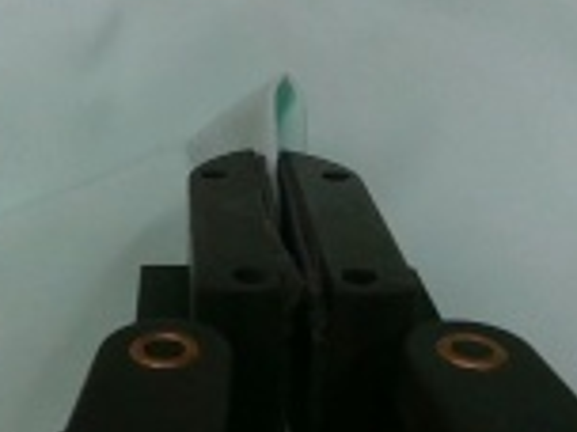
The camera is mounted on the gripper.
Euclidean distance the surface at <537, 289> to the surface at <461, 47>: 43mm
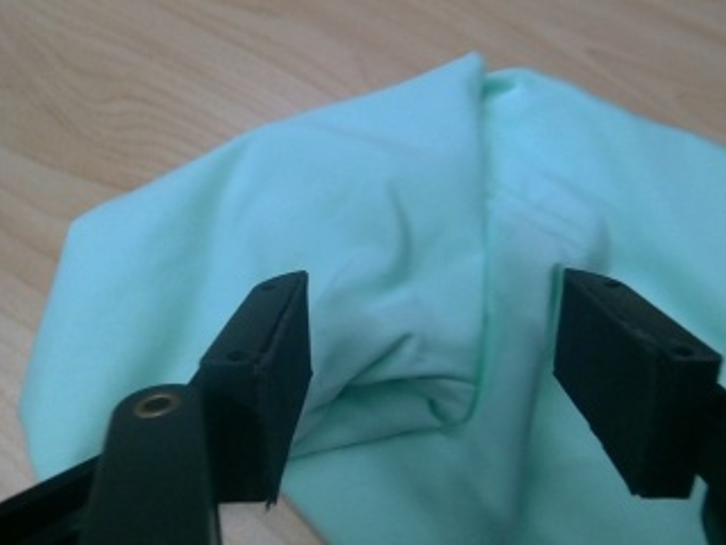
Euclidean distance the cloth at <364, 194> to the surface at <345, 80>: 67mm
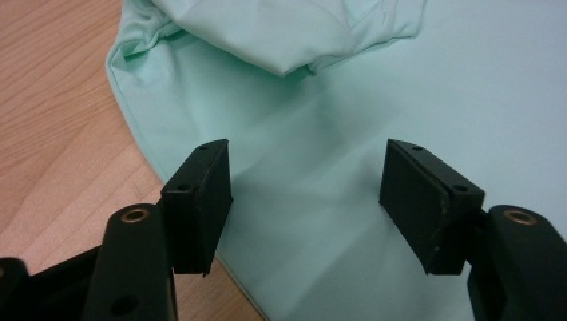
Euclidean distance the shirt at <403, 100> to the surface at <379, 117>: 13mm
